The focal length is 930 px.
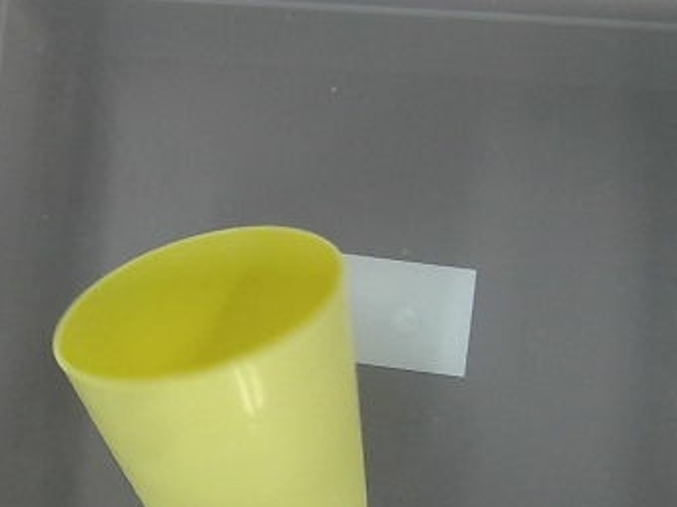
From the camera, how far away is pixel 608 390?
11.90 inches

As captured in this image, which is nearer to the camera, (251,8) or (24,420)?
(24,420)

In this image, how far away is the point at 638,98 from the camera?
0.315 m

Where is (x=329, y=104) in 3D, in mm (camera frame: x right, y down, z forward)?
(-3, -50, 312)

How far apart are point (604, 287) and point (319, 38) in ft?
0.406

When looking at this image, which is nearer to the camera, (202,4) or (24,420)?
(24,420)

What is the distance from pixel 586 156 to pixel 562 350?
0.064 metres

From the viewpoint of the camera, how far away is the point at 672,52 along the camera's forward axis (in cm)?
31.7

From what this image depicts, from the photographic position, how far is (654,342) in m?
0.305

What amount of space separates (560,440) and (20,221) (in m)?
0.190

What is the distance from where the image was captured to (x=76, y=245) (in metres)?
0.302

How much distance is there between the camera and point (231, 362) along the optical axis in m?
0.225

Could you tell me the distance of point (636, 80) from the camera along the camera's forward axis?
1.036ft

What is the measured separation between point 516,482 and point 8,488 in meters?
0.163

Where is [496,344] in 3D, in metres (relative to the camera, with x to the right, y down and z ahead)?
(0.050, 0.030, 0.303)

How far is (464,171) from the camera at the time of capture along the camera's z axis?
31.0cm

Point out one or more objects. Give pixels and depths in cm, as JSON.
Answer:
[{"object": "cup", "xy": [229, 408], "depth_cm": 22.9}]
